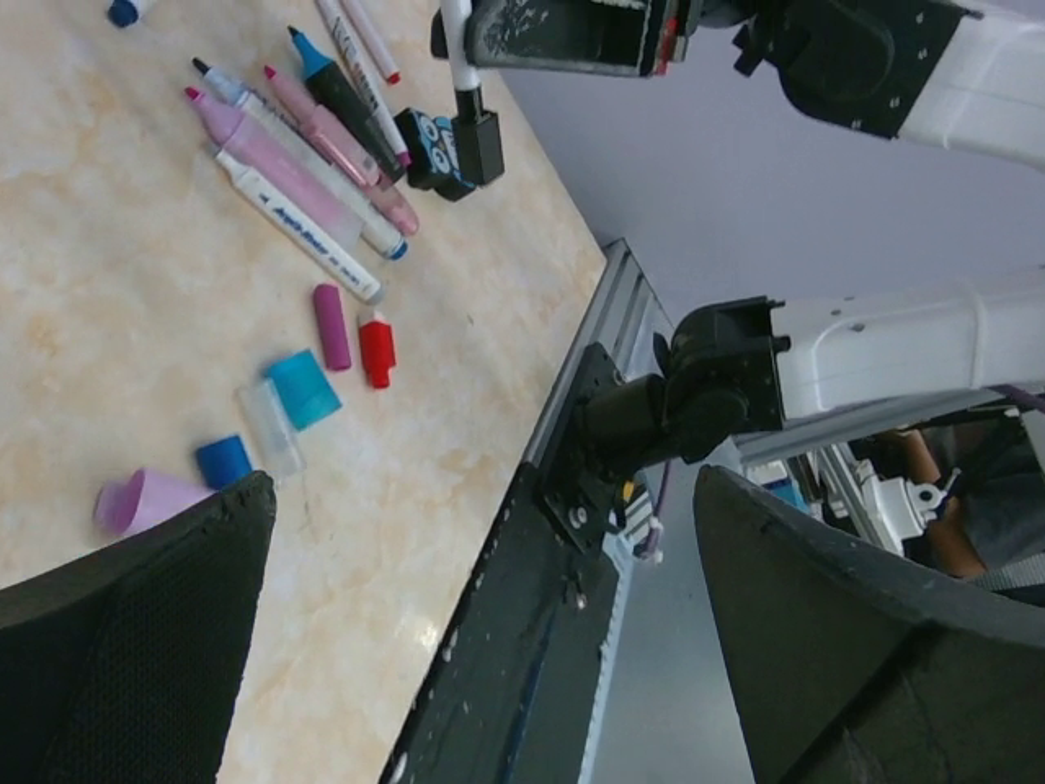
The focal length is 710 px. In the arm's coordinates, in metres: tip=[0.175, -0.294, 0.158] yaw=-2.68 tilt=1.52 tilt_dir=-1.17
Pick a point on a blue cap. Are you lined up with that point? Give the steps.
Blue cap: pixel (306, 392)
Going straight down, the gripper lands at: (135, 621)
Error right in the image ≈ 0.038 m
Error up in the image ≈ 0.105 m
Image right, in the arm's axes = (cos(yaw), sin(yaw)) = (cos(-2.68), sin(-2.68)) = (-0.895, -0.445)
Image up, in the arm's axes = (-sin(yaw), cos(yaw)) = (0.445, -0.895)
Move = error right × image right + error up × image up = 0.038 × (-0.895, -0.445) + 0.105 × (0.445, -0.895) = (0.013, -0.111) m
New position = tip + move = (0.175, -0.294) + (0.013, -0.111) = (0.188, -0.405) m
Distance to move = √(0.013² + (-0.111)²) = 0.112 m
Lined up (within 0.02 m)? 0.112 ≥ 0.02, so no
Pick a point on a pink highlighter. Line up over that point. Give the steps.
Pink highlighter: pixel (234, 129)
Going straight down, the gripper lands at: (135, 621)
Error right in the image ≈ -0.030 m (measured parallel to the ground, though from here the point appears right of the landing spot)
Error up in the image ≈ 0.214 m
Image right, in the arm's axes = (cos(yaw), sin(yaw)) = (cos(-2.68), sin(-2.68)) = (-0.895, -0.445)
Image up, in the arm's axes = (-sin(yaw), cos(yaw)) = (0.445, -0.895)
Move = error right × image right + error up × image up = -0.030 × (-0.895, -0.445) + 0.214 × (0.445, -0.895) = (0.122, -0.178) m
New position = tip + move = (0.175, -0.294) + (0.122, -0.178) = (0.297, -0.472) m
Distance to move = √(0.122² + (-0.178)²) = 0.216 m
Lined up already (within 0.02 m)? 0.216 ≥ 0.02, so no
